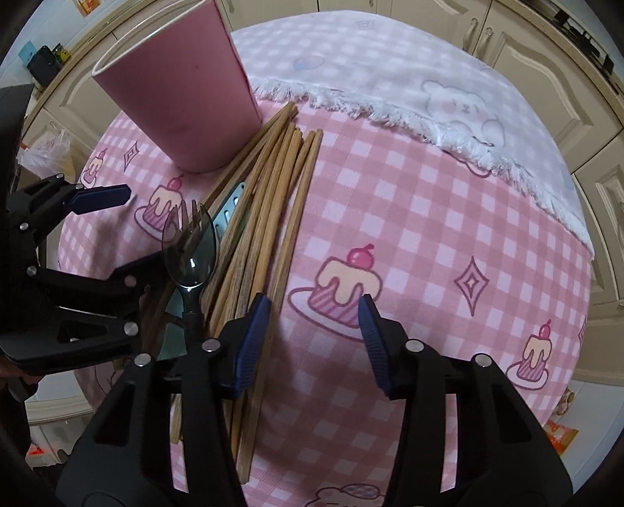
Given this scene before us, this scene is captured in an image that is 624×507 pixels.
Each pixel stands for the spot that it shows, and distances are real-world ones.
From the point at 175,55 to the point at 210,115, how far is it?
0.047 metres

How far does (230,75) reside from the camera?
0.357 feet

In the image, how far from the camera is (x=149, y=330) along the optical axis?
12.9 cm

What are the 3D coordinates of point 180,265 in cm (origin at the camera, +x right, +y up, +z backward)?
(-7.6, -1.4, -12.1)

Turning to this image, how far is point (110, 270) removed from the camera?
0.483 feet

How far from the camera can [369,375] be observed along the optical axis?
0.115 m

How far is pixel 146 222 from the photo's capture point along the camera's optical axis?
15.4 cm

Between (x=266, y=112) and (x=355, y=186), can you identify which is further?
(x=266, y=112)

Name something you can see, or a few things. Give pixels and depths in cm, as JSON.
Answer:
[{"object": "checked worktop", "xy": [428, 218], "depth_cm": 13.5}, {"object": "chopsticks", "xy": [273, 218], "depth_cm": 13.9}, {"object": "pale blue handle", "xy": [229, 206], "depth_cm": 14.5}, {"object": "dark fork", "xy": [188, 249], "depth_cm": 12.4}]

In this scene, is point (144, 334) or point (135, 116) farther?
point (144, 334)

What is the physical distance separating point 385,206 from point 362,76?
12.4 centimetres

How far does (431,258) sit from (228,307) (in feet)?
0.391

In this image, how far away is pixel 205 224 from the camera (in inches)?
5.17

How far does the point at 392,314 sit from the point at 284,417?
0.088 m

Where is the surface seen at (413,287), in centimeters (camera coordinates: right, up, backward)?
(5.5, -2.7, -12.6)

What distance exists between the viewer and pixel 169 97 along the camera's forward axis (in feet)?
0.296

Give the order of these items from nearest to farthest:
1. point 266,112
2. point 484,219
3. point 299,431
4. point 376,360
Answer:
point 376,360
point 299,431
point 484,219
point 266,112

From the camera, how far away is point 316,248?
137 mm
